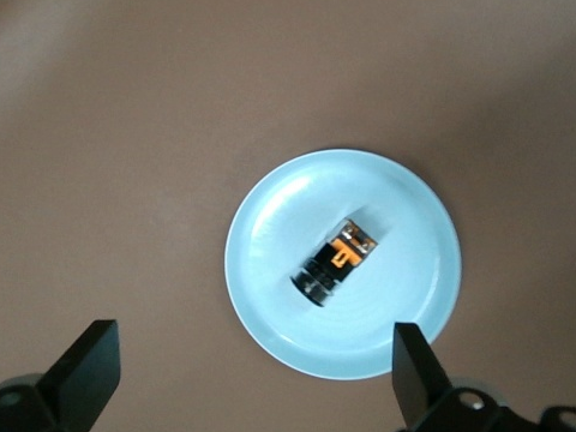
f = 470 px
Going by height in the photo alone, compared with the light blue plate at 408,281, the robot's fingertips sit lower.
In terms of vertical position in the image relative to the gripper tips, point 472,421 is further down.
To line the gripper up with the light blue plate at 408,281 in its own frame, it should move 10.8 centimeters to the right and 4.3 centimeters down.
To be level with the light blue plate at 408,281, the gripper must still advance 20.3 centimeters.
